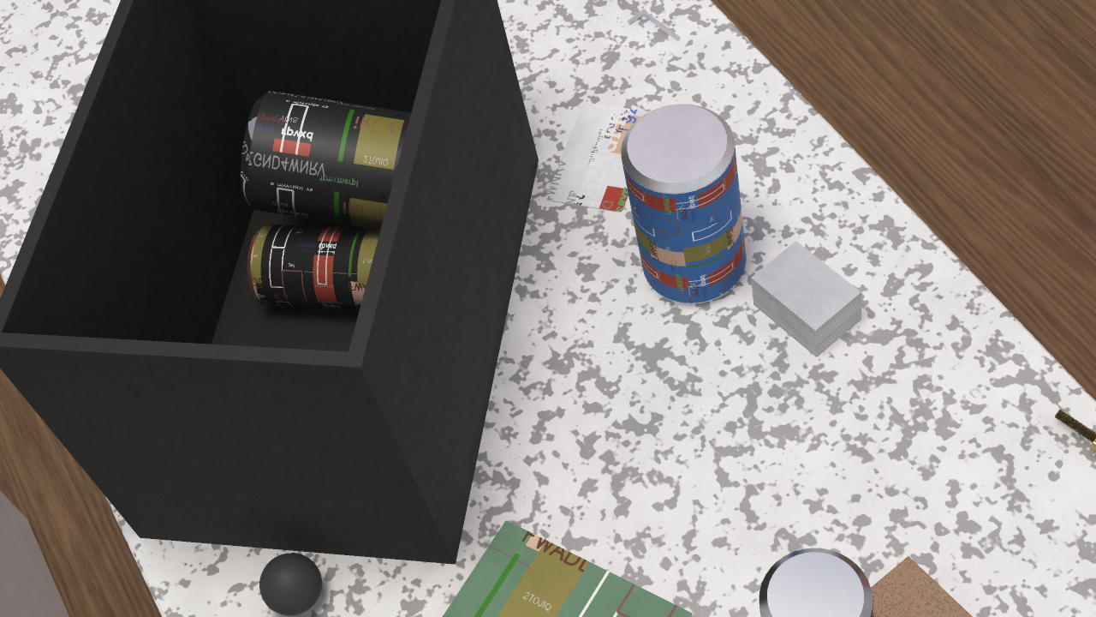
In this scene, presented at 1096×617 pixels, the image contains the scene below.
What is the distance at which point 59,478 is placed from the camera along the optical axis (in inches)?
73.67

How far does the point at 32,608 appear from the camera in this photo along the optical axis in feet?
5.29

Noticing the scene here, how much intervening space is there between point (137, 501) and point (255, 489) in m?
0.09

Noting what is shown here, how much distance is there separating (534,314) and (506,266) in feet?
0.12

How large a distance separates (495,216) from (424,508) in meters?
0.20

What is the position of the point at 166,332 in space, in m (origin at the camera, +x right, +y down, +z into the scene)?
(-0.234, 0.015, 1.009)

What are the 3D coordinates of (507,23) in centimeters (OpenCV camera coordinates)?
(-3.0, -20.7, 119.5)

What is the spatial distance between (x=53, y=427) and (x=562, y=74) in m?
0.45

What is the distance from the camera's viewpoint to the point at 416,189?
85.3cm

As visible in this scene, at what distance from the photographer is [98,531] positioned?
71.82 inches

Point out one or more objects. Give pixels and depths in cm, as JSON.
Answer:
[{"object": "hex key", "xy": [654, 21], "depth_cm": 116.9}, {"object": "jar", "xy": [321, 158], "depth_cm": 99.1}]

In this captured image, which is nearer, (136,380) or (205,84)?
(136,380)

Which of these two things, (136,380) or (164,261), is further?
(164,261)

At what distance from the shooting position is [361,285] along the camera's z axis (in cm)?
102.9

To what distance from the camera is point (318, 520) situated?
0.94 m

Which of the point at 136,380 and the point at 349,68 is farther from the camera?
the point at 349,68

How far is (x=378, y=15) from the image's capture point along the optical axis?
3.314ft

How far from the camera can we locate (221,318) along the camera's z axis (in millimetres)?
1084
